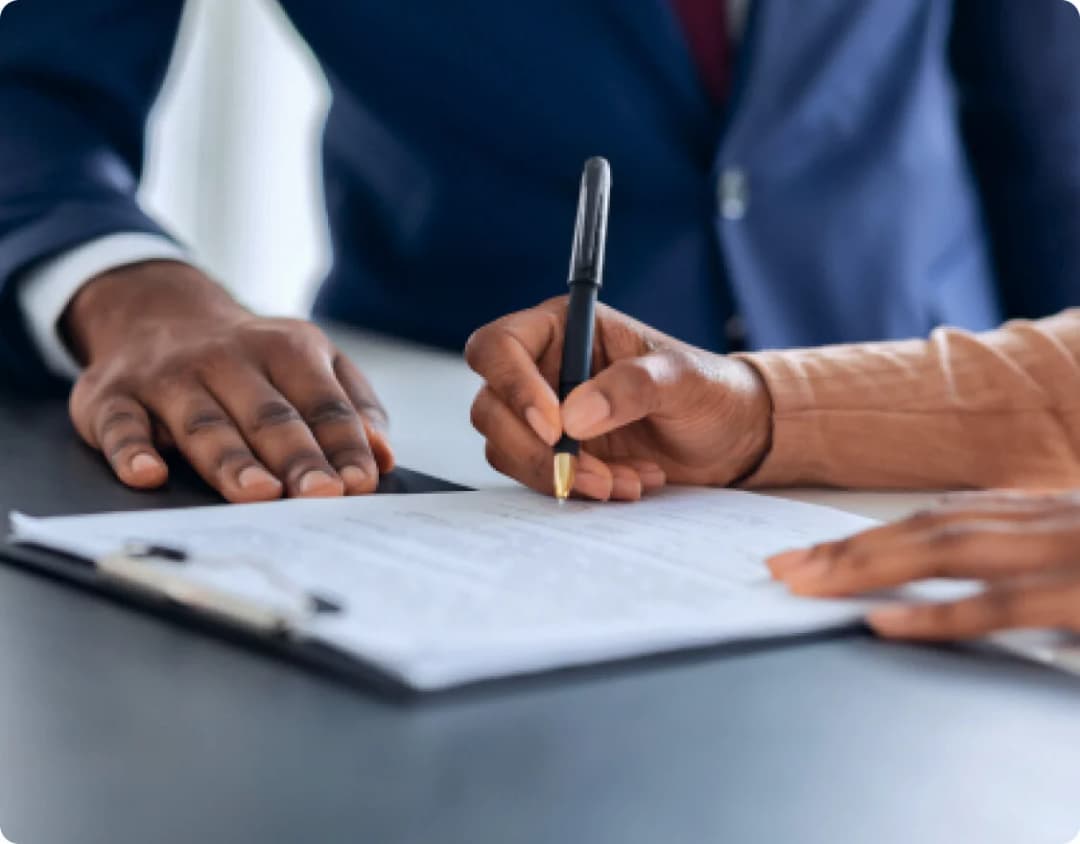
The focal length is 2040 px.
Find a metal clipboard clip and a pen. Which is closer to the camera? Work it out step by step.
Metal clipboard clip: pixel (210, 597), depth ~ 69.1 cm
Pen: pixel (581, 304), depth ~ 90.0 cm
Depths: 69.1 < 90.0
Closer: metal clipboard clip
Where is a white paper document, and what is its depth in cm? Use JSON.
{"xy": [498, 573], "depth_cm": 72.8}
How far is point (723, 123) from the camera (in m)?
1.16
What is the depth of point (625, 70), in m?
1.16
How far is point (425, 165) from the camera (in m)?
1.24
